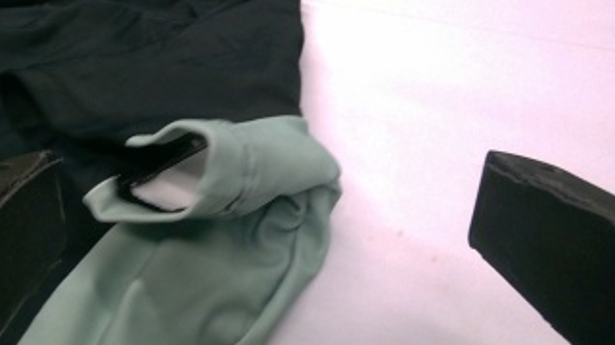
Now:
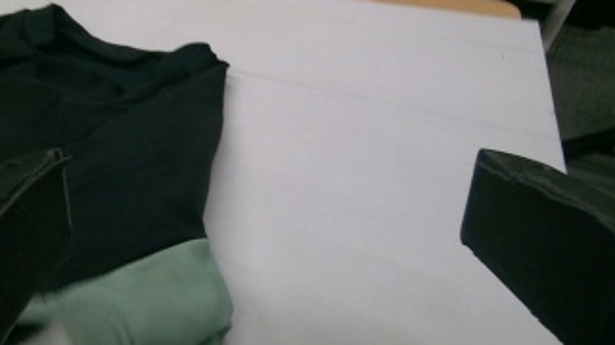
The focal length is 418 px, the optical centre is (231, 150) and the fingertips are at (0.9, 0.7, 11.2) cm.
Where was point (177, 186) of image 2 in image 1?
[269, 72]
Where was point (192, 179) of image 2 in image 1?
[283, 68]
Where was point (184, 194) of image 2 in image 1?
[277, 79]
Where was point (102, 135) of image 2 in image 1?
[188, 36]
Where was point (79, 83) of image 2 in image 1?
[155, 3]
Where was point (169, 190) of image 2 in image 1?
[262, 75]
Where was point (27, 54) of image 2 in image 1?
out of view
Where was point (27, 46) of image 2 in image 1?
out of view
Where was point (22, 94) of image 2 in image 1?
[101, 13]
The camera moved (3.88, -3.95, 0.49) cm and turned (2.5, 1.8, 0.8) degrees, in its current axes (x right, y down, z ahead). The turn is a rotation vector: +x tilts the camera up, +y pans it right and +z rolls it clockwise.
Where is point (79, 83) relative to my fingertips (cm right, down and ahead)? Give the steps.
Same point in image 1: (155, 3)
Lens distortion: small
Corrected for the turn = (155, 3) rotated by (-2.5, -1.8, -0.8) degrees = (141, 24)
Disparity in x = 141 − 79 = 62 px
Pixels from centre = 141 − 231 = -90 px
Depth = (focal length × move right − pixels from centre × move ahead) / disparity = (418 × 3.88 − (-90) × 0.49) / 62 = (1621.84 − (-44.1)) / 62 = 1665.94 / 62 = 26.9 cm
Right of the camera = (x − centre x) × depth / focal length = (79 − 231) × 26.9 / 418 = -9.8 cm
Down from the camera = (y − centre y) × depth / focal length = (83 − 150) × 26.9 / 418 = -4.3 cm
From the fingertips = (right, down, depth) − fingertips = (-9.8, -4.3, 26.9) − (0.9, 0.7, 11.2) = (-10.7, -5.0, 15.7) cm
Between the fingers? no
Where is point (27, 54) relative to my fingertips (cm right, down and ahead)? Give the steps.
Same point in image 1: out of view, so can't triangulate
Estimated depth ≈ 29.7 cm
Right of the camera = (x − centre x) × depth / focal length = (27 − 231) × 29.7 / 418 = -14.5 cm
Down from the camera = (y − centre y) × depth / focal length = (54 − 150) × 29.7 / 418 = -6.8 cm
From the fingertips = (right, down, depth) − fingertips = (-14.5, -6.8, 29.7) − (0.9, 0.7, 11.2) = (-15.4, -7.5, 18.5) cm
Between the fingers? no
